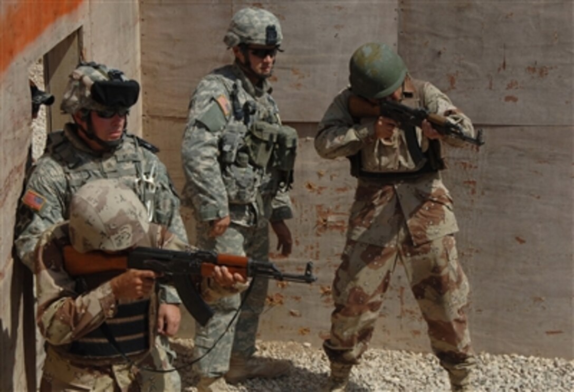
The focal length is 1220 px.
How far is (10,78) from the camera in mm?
5176

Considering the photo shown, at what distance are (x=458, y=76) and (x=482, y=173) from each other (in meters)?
0.62

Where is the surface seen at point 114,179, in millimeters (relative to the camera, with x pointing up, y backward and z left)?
(74, -5379, 760)

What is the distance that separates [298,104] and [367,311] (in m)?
1.55

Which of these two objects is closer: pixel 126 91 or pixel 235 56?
pixel 126 91

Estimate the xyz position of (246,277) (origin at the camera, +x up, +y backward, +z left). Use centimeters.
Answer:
(-32, -480, 16)

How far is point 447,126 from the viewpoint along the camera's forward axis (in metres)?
6.17

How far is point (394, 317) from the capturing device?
780cm

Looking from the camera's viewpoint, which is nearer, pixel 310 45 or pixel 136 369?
pixel 136 369

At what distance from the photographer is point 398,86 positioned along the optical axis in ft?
20.9

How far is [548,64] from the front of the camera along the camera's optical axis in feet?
23.9

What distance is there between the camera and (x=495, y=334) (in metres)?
7.73

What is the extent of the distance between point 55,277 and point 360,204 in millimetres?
2284

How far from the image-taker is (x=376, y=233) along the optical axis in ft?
21.5

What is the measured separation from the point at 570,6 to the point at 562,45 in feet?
0.76

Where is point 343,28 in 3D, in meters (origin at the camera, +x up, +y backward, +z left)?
(1.02, -7.45, -0.35)

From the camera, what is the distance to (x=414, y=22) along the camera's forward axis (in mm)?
7402

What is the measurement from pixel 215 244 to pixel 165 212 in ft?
3.55

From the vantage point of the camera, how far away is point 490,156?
7.46m

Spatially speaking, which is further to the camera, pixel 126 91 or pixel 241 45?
pixel 241 45

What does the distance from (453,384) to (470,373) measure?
0.37 ft
